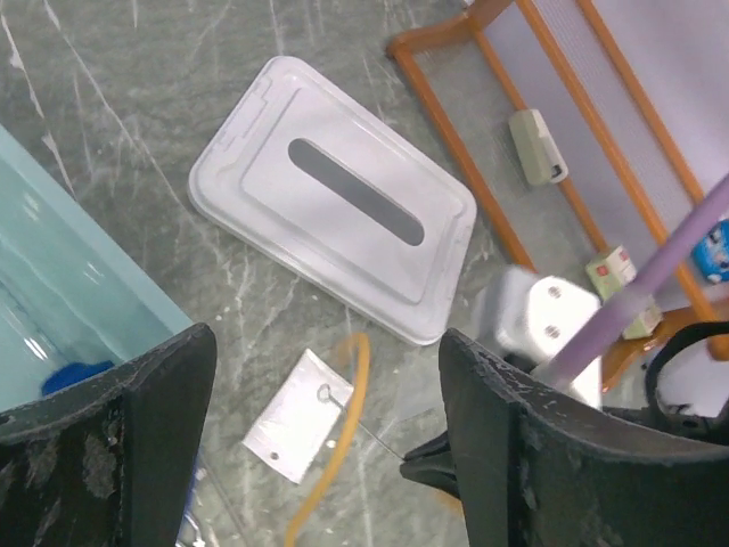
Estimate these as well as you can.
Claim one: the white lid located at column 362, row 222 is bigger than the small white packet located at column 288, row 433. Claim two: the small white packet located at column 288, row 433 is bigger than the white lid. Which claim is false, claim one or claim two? Claim two.
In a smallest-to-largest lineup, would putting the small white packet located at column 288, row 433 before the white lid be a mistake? No.
